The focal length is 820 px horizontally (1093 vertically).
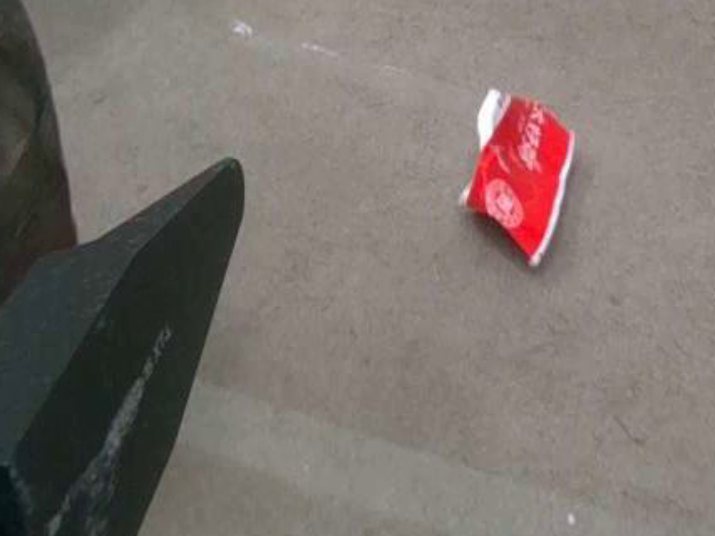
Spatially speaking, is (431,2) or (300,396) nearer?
(300,396)

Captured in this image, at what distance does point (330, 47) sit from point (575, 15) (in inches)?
12.45

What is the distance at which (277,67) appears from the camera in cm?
94.4

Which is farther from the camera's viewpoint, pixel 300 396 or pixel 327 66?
pixel 327 66

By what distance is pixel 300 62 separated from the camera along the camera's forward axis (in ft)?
3.131

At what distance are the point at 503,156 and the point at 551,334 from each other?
14.7cm

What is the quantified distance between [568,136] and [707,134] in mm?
171

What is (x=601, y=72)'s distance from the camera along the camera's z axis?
92.8 centimetres

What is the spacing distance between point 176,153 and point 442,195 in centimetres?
26.5

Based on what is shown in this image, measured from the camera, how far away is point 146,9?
1.031 meters

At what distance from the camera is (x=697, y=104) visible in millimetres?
886

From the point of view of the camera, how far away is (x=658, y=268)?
726mm

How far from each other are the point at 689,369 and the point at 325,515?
308mm

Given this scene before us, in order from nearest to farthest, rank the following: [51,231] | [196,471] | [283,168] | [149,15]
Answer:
1. [51,231]
2. [196,471]
3. [283,168]
4. [149,15]

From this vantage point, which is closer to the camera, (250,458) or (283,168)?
(250,458)

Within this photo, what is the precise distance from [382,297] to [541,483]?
0.194 m

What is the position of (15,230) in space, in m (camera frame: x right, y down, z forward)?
(-0.171, -0.016, 0.459)

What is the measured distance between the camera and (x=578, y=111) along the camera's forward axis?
880mm

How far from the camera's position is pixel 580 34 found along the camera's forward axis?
98.2 centimetres

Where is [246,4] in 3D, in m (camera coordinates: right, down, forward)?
(-0.133, -0.246, 1.038)

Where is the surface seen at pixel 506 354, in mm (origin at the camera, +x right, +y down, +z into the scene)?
(123, 54, 666)

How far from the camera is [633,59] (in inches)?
37.31

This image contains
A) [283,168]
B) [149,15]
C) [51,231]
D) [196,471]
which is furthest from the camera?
[149,15]
